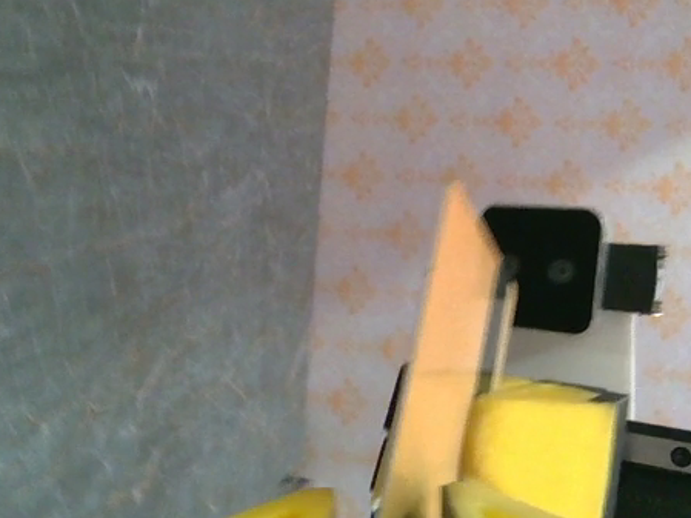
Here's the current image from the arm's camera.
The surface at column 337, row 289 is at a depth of 76.6 centimetres.
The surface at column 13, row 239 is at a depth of 28.8 centimetres.
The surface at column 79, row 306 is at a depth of 33.2 centimetres.
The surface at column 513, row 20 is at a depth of 72.6 centimetres.
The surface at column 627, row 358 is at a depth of 18.4 centimetres.
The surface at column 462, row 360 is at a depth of 10.5 centimetres.
